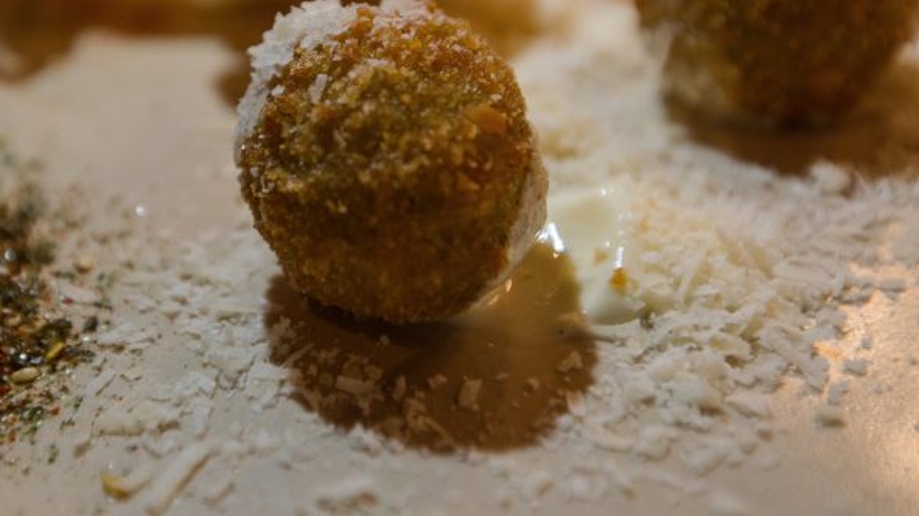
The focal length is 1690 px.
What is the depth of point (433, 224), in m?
0.170
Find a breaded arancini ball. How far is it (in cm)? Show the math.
Location: (387, 157)
Edges: (304, 5), (468, 303)
Span in pixels = √((468 - 304)² + (303 - 5)²) = 340 px
Real span ≈ 3.5 cm
Depth = focal length × real span / span in pixels = 1690 × 3.5 / 340 = 17.4 cm
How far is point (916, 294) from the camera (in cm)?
18.3
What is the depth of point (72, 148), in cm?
22.3
